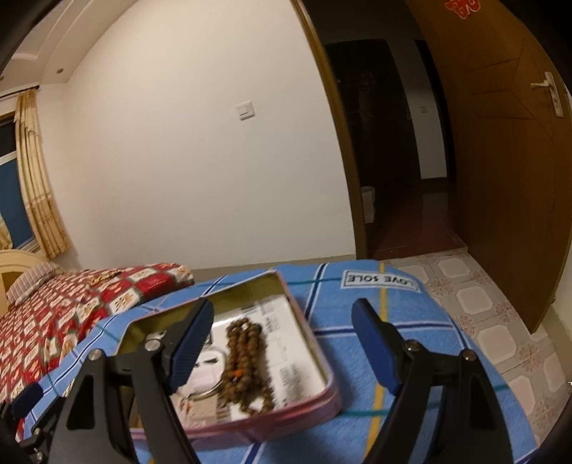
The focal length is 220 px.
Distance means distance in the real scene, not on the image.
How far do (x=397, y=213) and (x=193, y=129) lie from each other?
6.138ft

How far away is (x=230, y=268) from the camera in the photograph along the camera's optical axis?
150.4 cm

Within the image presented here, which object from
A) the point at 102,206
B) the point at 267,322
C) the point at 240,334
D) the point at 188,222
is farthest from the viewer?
the point at 102,206

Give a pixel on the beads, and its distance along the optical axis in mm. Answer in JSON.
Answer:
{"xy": [246, 364], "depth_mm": 152}

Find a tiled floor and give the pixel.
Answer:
(500,321)

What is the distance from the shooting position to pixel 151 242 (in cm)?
157.3

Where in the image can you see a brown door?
[507, 178]

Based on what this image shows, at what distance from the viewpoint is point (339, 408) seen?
112 millimetres

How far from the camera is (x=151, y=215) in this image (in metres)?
1.449

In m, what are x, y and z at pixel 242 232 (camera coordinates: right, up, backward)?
(-0.228, 0.074, -1.350)

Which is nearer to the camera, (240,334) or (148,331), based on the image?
(240,334)

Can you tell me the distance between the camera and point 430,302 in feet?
0.584

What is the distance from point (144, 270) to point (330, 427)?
615mm

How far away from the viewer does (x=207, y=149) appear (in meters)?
1.148

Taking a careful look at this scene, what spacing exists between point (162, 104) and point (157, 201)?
2.267 feet

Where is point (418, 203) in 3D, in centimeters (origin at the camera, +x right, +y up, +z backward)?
(148.6, 43.2, -196.6)

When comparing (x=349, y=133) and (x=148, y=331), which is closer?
(x=148, y=331)

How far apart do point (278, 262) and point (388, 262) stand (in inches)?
27.57

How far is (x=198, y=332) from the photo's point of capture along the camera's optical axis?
8.9cm

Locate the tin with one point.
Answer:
[321,360]

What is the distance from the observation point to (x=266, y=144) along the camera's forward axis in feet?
3.529
